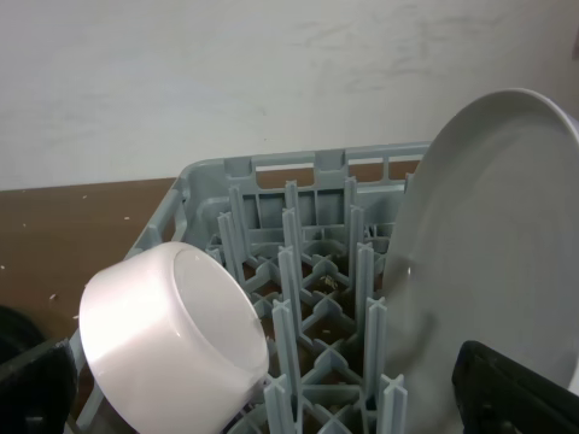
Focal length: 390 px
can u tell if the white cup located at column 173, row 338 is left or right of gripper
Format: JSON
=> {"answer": "left"}
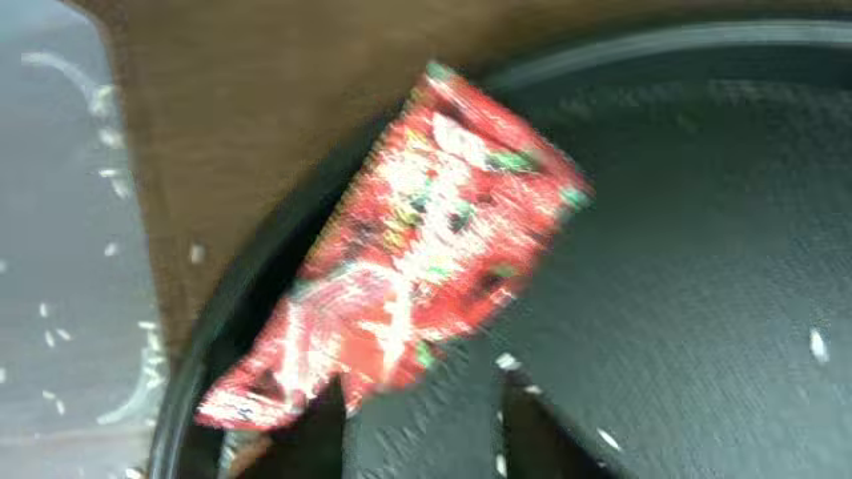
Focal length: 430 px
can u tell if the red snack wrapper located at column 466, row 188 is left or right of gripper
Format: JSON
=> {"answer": "right"}
